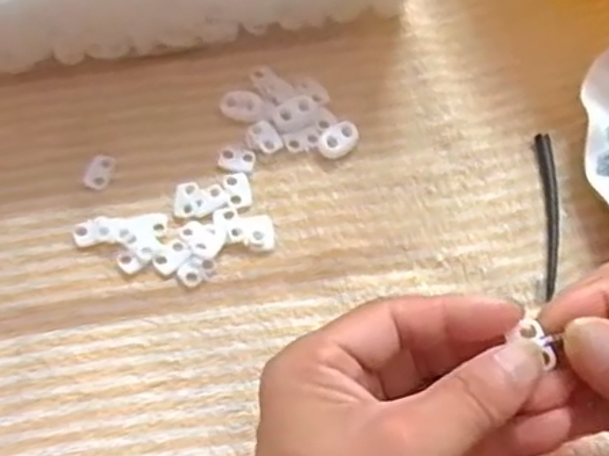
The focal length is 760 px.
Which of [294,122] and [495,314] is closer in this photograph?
[495,314]

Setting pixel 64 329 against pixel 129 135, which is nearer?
pixel 64 329

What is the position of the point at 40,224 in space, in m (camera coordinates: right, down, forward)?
(-0.128, -0.002, 0.354)

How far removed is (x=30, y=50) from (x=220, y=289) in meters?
0.146

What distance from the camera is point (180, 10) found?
0.357 meters

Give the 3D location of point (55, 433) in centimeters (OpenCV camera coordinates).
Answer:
(-10.7, 8.9, 31.3)

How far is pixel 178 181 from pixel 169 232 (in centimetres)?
2.9

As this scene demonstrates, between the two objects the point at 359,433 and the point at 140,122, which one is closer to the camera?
the point at 359,433

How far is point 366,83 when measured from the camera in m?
0.402

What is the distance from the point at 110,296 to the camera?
0.342 metres

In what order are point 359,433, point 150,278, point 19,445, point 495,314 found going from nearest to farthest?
point 359,433
point 495,314
point 19,445
point 150,278

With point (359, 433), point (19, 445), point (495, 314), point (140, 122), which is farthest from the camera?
point (140, 122)

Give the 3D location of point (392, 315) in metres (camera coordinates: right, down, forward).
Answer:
(0.030, 0.030, 0.266)

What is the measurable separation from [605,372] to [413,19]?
233mm

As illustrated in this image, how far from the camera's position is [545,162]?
15.34 inches

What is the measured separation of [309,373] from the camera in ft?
0.831

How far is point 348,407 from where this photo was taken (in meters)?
0.242

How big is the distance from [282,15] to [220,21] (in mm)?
31

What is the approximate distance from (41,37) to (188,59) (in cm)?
7.9

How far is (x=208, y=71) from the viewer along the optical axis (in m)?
0.396

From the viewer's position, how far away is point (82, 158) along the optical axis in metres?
0.372

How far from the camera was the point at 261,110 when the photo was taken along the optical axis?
382 mm

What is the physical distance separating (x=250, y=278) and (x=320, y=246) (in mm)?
37
